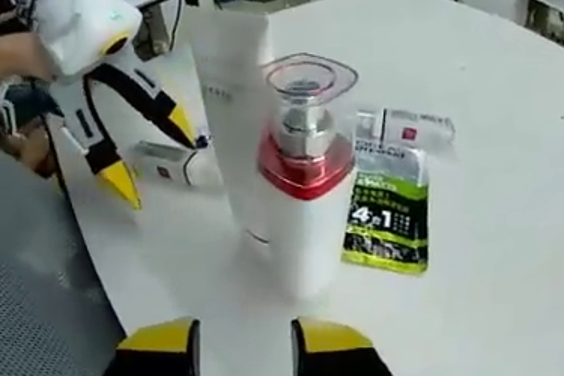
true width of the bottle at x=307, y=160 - 1.7 in
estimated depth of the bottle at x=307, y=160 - 5.0 in
